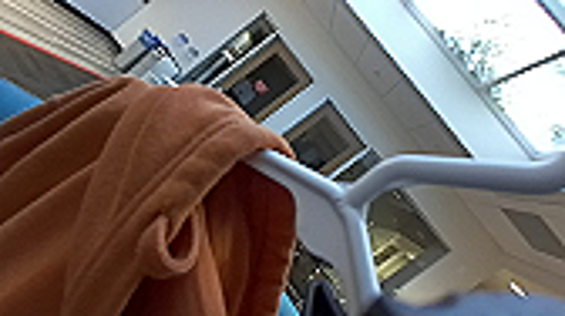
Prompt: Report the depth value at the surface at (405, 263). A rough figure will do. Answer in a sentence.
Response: The camera is 3.7 meters from the surface at (405, 263).

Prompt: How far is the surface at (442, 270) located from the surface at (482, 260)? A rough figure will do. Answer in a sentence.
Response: It's about 0.5 meters.

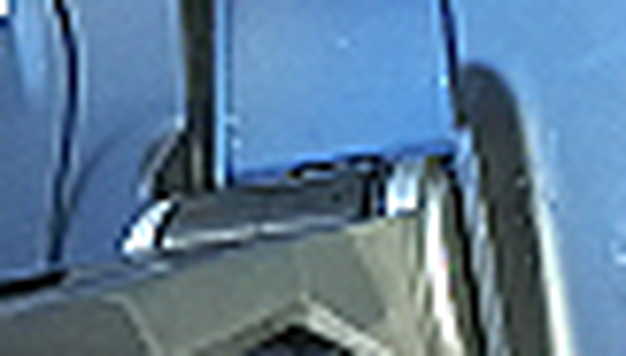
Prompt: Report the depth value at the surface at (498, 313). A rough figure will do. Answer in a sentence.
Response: The camera is 0.4 meters from the surface at (498, 313).

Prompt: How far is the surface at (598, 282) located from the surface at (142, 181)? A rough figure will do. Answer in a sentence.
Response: It's about 0.3 meters.

